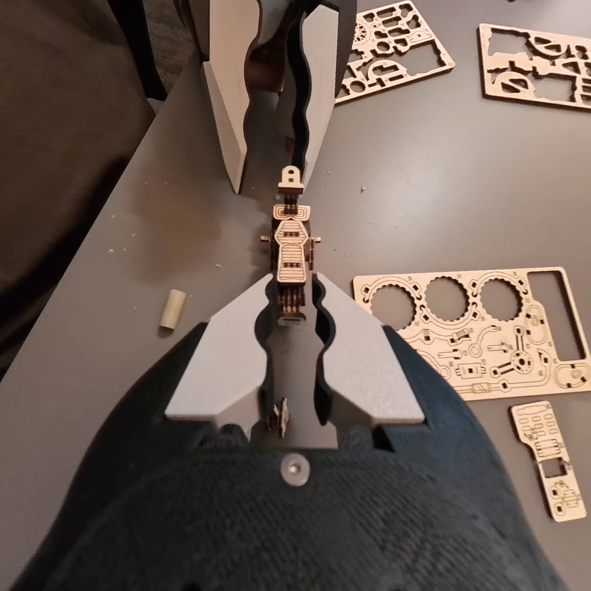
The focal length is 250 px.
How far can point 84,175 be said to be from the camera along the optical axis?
0.187 metres

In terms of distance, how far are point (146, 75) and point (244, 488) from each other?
52.2 cm

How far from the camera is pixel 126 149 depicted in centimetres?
20.5

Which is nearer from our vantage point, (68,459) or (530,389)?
(68,459)

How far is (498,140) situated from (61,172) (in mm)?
352

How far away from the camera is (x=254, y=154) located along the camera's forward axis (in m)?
0.205

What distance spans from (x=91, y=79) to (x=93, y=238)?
4.90 inches

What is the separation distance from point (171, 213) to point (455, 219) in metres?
0.223

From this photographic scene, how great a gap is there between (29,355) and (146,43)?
41.5 centimetres

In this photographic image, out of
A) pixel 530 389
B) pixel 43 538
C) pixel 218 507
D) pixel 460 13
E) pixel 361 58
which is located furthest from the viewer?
pixel 460 13

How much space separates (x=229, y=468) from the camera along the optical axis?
50 mm

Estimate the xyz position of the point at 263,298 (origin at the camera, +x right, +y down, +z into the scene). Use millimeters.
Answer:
(-14, 1, 108)

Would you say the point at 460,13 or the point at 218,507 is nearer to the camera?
the point at 218,507

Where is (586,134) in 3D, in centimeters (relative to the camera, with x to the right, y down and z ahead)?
(26.7, -14.8, 22.8)

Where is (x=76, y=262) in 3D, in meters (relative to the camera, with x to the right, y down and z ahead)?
(-0.153, -0.023, 0.177)

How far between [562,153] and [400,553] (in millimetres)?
332

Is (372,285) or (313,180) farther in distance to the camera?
(313,180)

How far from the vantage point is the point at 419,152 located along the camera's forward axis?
21.5 cm

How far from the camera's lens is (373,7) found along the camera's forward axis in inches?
9.88

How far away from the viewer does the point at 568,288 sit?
0.615 feet

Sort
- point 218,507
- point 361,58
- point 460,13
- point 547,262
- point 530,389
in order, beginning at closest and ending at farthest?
point 218,507 → point 530,389 → point 547,262 → point 361,58 → point 460,13

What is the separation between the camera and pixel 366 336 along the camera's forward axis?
0.289 ft

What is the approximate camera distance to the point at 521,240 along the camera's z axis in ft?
0.657
